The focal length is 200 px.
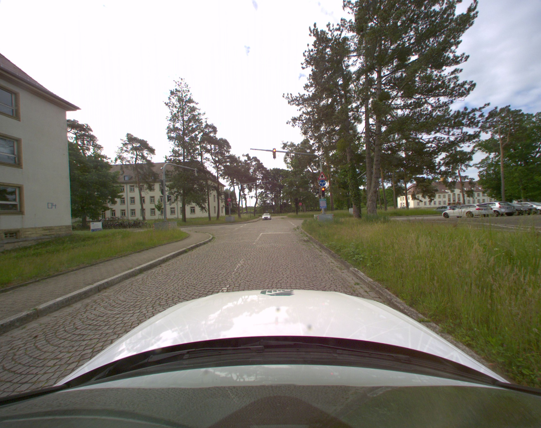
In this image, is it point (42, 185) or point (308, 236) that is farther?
point (42, 185)

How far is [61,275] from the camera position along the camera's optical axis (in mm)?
5366

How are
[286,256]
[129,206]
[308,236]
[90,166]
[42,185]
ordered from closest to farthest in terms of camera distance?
[286,256], [308,236], [42,185], [90,166], [129,206]

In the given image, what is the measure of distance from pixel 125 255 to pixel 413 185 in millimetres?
47736

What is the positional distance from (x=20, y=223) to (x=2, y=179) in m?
3.23

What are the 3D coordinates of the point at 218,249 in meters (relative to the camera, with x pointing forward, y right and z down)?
(8.93, -2.45, 1.59)

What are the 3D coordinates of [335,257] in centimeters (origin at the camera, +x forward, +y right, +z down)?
(664, 201, 146)

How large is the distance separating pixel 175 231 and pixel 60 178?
14305mm

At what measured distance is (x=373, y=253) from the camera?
536cm

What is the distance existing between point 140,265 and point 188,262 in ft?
4.61

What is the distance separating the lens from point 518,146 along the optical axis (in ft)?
184

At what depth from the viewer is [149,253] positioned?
8.17 meters

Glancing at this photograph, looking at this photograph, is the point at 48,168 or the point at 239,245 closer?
the point at 239,245

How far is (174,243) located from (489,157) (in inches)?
3709

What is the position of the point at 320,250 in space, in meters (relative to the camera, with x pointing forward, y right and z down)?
(8.24, 1.86, 1.51)

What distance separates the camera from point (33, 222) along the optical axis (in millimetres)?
15869

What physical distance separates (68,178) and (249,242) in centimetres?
2025

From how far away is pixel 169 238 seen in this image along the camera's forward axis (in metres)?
12.1

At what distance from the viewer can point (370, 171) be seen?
18275mm

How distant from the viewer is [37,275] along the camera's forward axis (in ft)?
16.7

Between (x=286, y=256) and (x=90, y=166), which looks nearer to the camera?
(x=286, y=256)

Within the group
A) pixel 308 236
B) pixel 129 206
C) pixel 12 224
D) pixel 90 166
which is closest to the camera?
pixel 308 236

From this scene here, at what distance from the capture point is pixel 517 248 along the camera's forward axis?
3531mm
